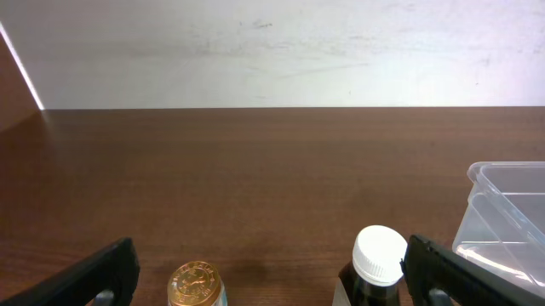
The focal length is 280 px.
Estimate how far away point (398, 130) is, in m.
0.517
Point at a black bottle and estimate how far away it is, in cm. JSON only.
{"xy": [370, 276], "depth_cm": 15.7}
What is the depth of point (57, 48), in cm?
56.1
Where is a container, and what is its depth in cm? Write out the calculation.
Location: (196, 288)
Edges: (168, 283), (222, 283)
Size in the image = 222 - 168 = 54 px
Real size ~ 4.1 cm
Distance = focal length * real size / size in the image = 280 * 4.1 / 54 = 21.3 cm
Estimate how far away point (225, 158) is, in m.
0.446
